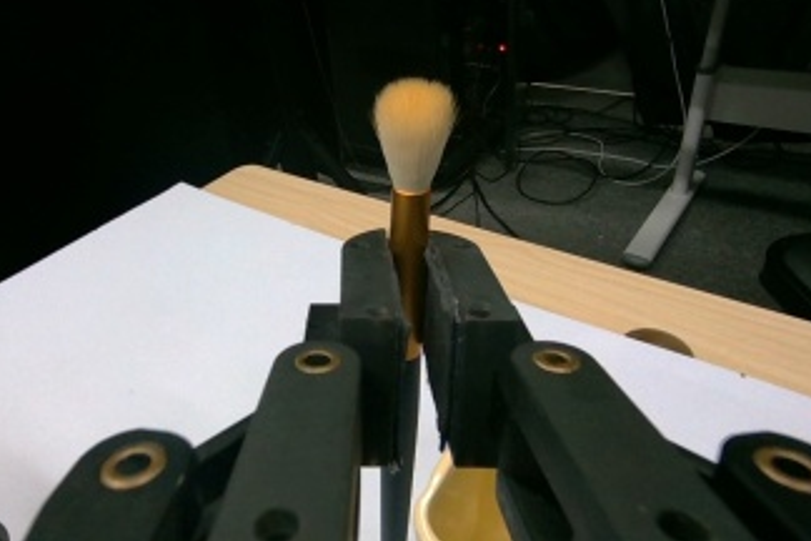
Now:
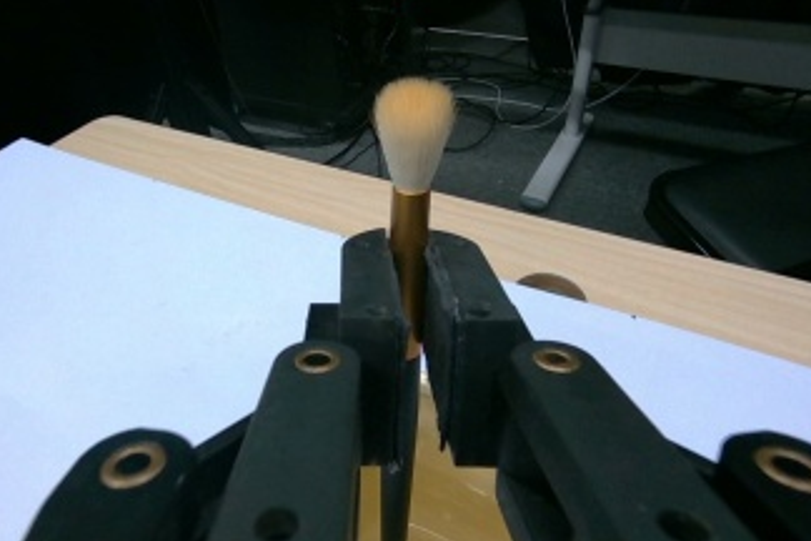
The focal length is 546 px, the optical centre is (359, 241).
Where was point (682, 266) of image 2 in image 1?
[796, 332]
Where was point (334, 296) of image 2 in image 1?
hidden
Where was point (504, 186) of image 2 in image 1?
[605, 242]
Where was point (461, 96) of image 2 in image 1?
[561, 149]
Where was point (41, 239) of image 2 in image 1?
[198, 268]
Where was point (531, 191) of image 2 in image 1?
[634, 248]
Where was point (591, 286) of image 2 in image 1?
[700, 345]
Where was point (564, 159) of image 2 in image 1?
[671, 217]
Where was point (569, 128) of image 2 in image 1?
[677, 186]
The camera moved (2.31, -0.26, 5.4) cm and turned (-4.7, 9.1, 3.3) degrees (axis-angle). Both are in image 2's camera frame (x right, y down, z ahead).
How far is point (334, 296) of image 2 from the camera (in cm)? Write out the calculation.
Match in image 1: hidden, so can't triangulate
Depth ≈ 36.0 cm
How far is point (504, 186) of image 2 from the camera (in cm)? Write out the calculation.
Match in image 1: (605, 242)
Lens distortion: small
With the camera's turn undone = (605, 242) rotated by (4.7, -9.1, -3.3) degrees = (506, 187)
Parallax in x = 506 - 504 = 2 px, too small to triangulate
Depth ≈ 152.0 cm
